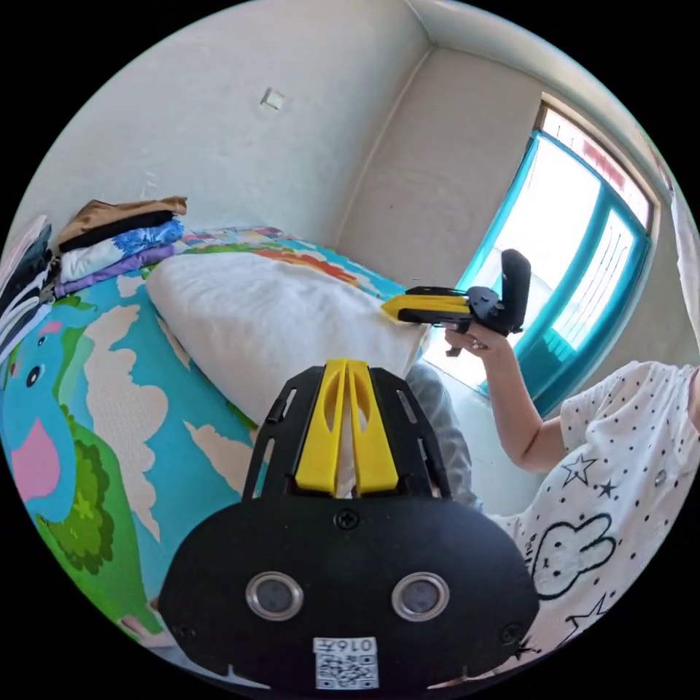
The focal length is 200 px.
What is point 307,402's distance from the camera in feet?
0.30

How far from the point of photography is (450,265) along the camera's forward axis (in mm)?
1540

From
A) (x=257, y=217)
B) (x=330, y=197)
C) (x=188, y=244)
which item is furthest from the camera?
(x=330, y=197)

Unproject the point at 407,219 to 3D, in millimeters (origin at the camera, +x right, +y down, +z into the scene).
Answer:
(485, -1205, 1525)

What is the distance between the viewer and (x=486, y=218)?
4.010 ft

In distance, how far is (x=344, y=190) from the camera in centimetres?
146.6

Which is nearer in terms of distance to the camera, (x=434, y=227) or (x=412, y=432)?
(x=412, y=432)

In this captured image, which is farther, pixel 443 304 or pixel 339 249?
pixel 339 249

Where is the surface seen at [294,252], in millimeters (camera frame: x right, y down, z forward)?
(-246, -439, 783)

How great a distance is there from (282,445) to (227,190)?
50.86 inches

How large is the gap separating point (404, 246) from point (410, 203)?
0.39m

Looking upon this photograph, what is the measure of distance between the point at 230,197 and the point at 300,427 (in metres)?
1.29

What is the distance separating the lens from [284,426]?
0.256 ft

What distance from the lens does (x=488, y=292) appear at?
0.799 ft

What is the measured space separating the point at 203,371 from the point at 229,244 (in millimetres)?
734

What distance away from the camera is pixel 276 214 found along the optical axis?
1.12 meters

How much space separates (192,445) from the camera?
0.589 ft

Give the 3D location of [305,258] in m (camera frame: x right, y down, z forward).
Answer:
(-0.190, -0.394, 0.758)

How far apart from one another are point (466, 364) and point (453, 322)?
2223 mm

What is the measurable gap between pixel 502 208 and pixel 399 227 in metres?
0.93

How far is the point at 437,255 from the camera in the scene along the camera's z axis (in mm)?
1558

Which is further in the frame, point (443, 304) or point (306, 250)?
point (306, 250)

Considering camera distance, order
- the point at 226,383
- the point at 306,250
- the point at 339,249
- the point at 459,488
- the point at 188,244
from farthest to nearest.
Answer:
the point at 339,249 > the point at 306,250 > the point at 188,244 > the point at 459,488 > the point at 226,383
